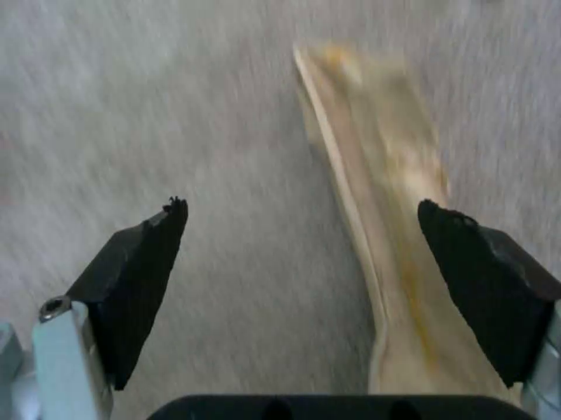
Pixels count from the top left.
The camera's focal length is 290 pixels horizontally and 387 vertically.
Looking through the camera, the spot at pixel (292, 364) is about 0.194 m away.
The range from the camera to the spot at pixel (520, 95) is 0.190 m.
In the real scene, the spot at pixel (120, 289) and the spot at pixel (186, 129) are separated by 0.159 m, point to point.
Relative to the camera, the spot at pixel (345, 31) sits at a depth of 0.210 m.
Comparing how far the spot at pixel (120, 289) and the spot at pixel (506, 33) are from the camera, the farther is the spot at pixel (506, 33).
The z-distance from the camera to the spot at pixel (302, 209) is 0.203 m.
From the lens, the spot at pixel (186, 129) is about 0.220 m away.
